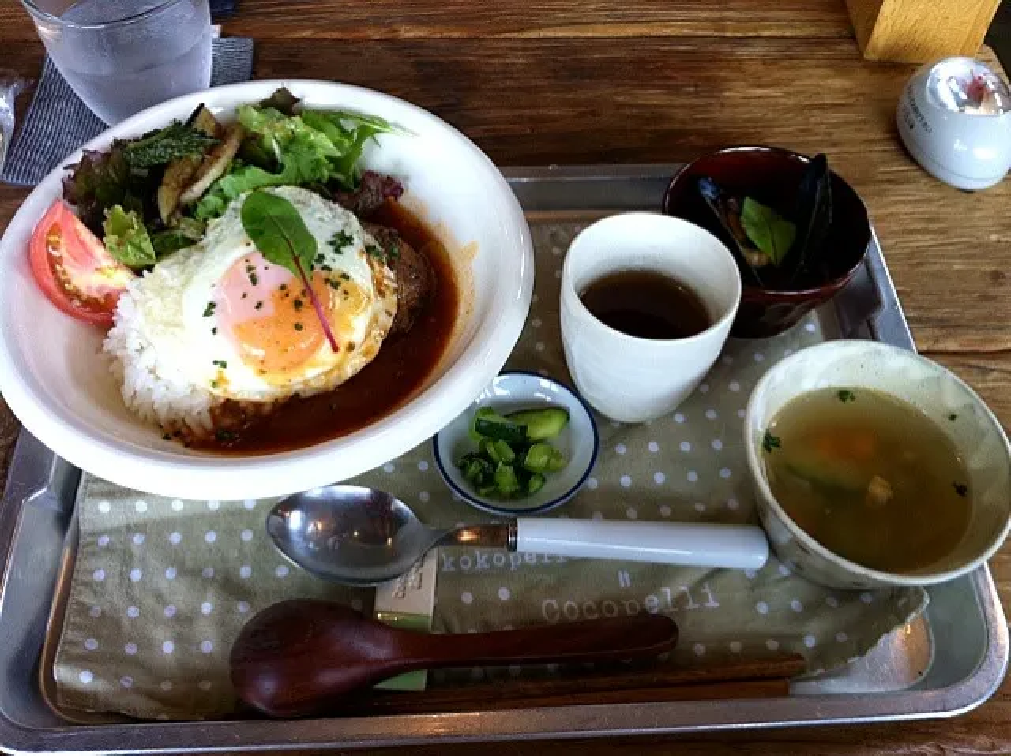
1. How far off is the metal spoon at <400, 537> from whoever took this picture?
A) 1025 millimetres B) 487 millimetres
B
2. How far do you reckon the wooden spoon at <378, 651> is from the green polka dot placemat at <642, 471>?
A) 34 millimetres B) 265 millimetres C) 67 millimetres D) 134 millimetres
D
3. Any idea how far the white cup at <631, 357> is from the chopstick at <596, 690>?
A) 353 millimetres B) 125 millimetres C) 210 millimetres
B
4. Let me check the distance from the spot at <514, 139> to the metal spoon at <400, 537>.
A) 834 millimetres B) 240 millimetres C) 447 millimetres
B
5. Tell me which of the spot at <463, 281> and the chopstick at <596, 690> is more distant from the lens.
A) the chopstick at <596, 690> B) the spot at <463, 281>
B
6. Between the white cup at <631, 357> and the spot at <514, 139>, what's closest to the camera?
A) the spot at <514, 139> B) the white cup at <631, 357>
B
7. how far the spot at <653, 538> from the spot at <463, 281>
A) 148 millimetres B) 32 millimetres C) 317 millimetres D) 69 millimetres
A
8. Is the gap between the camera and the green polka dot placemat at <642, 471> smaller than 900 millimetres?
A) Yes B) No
A
